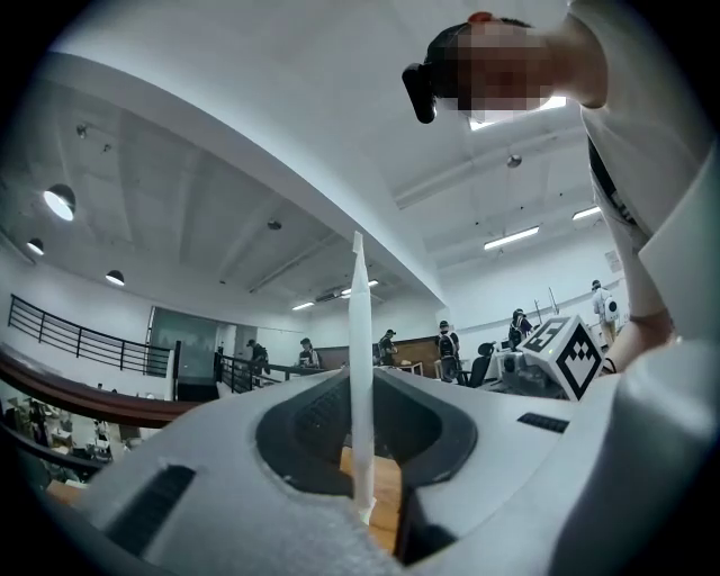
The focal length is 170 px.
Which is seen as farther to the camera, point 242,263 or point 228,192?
point 242,263

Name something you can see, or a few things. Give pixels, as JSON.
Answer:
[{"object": "straw", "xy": [361, 338]}]

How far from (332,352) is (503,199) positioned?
712.6cm

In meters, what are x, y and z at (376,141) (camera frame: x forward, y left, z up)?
(2.048, -0.228, 2.145)

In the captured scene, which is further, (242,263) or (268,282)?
(268,282)

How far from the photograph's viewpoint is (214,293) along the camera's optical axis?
16.949 ft

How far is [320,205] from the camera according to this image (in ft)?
4.102

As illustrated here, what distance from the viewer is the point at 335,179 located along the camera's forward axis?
4.602 feet

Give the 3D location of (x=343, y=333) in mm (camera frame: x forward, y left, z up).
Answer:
(6755, 700, -1932)

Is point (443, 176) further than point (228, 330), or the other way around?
point (228, 330)

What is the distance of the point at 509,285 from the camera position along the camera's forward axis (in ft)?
13.023

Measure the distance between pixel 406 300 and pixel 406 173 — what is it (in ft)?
13.761

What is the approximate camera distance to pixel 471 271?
15.397 ft

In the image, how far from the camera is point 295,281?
589.2cm

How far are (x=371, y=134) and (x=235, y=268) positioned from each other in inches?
214.81

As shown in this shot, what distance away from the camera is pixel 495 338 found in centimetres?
393.9

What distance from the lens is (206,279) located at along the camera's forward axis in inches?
195.10

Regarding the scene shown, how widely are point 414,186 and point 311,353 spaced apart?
4.529 meters
